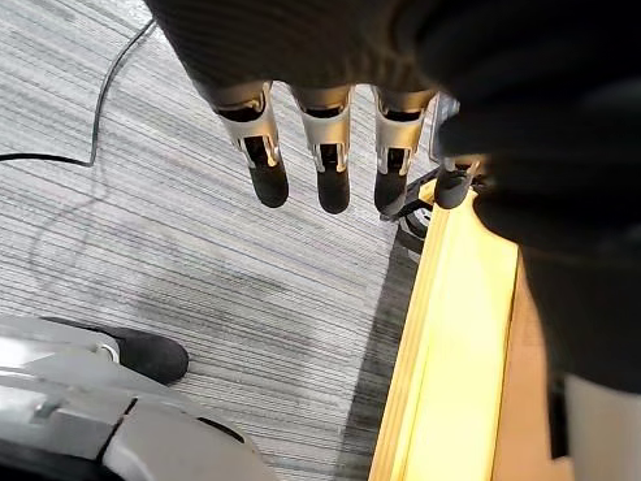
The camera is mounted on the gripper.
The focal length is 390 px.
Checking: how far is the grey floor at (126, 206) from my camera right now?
around 0.565m
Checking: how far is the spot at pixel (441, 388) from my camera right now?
around 0.486m
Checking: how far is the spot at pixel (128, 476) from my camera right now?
around 0.090m
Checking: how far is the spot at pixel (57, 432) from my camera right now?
around 0.101m
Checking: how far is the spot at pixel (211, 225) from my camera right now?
around 0.608m
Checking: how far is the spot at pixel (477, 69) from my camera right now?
around 0.054m
